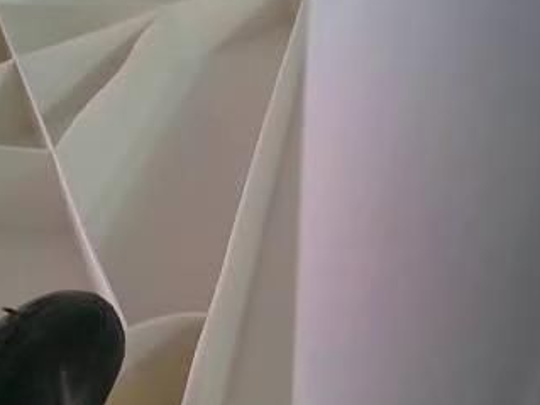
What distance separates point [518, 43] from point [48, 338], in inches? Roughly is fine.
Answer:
2 inches
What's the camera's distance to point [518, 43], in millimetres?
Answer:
58 millimetres
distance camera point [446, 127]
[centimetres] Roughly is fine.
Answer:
7 centimetres
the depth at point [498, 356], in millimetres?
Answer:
64 millimetres
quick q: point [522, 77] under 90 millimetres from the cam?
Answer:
yes
